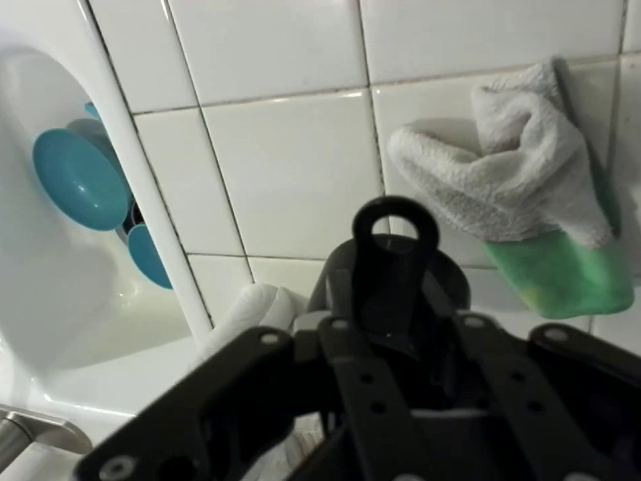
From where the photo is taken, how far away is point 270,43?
0.27 m

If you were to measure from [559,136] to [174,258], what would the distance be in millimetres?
291

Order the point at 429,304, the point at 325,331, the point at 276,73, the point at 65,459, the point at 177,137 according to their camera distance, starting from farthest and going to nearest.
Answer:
the point at 65,459
the point at 177,137
the point at 276,73
the point at 429,304
the point at 325,331

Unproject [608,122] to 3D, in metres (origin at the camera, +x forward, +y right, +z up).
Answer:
(0.234, 0.132, 0.054)

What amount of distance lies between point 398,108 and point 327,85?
41mm

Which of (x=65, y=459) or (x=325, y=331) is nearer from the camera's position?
(x=325, y=331)

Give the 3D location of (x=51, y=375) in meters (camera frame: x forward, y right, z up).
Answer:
(0.682, -0.387, -0.194)

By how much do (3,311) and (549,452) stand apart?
743 mm

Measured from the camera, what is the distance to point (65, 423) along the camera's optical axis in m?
0.67

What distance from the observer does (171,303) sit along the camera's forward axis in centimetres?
74.0

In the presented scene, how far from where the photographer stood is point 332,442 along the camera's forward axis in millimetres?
90

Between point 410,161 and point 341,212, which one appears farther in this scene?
point 341,212

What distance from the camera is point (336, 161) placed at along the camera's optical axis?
295mm

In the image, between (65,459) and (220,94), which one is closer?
(220,94)

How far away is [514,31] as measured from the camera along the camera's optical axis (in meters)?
0.23

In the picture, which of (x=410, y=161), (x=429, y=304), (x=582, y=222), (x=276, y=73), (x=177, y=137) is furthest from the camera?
(x=177, y=137)

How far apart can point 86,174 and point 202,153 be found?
392mm

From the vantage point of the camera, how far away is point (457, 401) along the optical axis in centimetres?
12.4

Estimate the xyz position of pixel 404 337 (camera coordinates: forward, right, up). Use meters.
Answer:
(0.169, 0.028, -0.033)

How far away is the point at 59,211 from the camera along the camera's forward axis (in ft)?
2.35

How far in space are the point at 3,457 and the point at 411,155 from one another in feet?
2.61

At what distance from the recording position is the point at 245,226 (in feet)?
1.15
